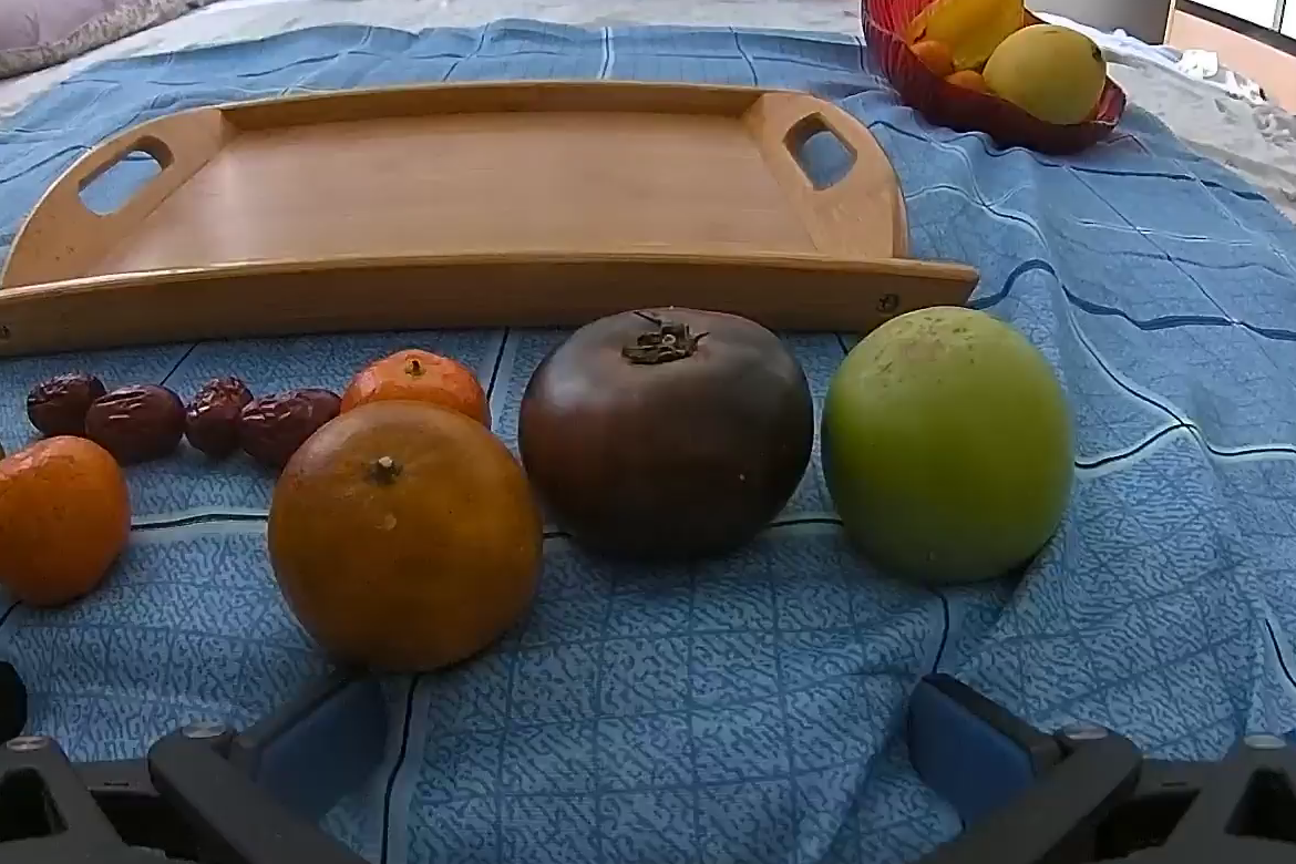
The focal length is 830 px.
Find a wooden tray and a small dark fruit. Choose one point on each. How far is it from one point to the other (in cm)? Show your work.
Wooden tray: at (434, 205), depth ≈ 33.0 cm
Small dark fruit: at (668, 425), depth ≈ 16.3 cm
Offset in the image plane ≈ 14.2 cm
Depth offset = 33.0 - 16.3 = 16.7 cm
Distance = √(offset in the image plane² + depth offset²) = √(14.2² + 16.7²) = 21.9 cm
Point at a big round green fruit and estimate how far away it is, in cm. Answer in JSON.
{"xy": [945, 431], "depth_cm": 15.8}
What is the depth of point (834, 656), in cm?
15.4
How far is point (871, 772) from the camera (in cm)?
13.8
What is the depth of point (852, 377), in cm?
17.6
